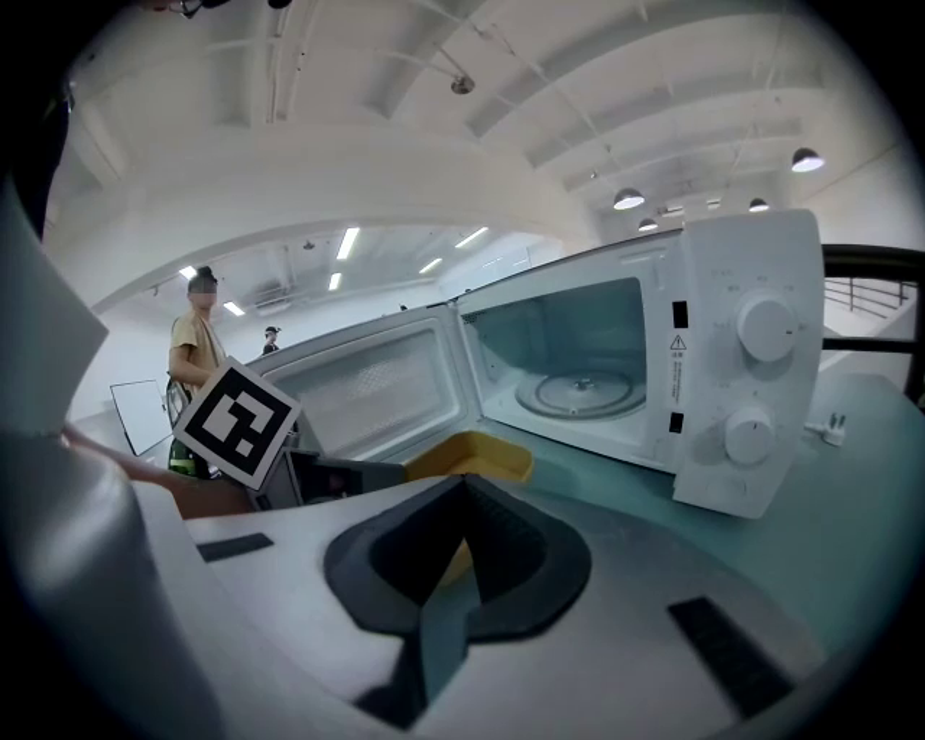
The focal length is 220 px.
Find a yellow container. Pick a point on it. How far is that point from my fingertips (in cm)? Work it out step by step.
Where the fingertips would meet: at (454, 470), depth ≈ 10.7 cm
Yellow container: at (484, 457), depth ≈ 26.9 cm
Forward = object depth − fingertip depth = 26.9 − 10.7 = 16.2 cm
Right of the fingertips ≈ 2.9 cm
Down from the fingertips ≈ 6.2 cm
Total distance = √(forward² + right² + down²) = √(16.2² + 2.9² + 6.2²) = 17.6 cm
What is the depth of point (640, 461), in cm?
20.2
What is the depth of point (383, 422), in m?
0.345
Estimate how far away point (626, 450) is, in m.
0.216
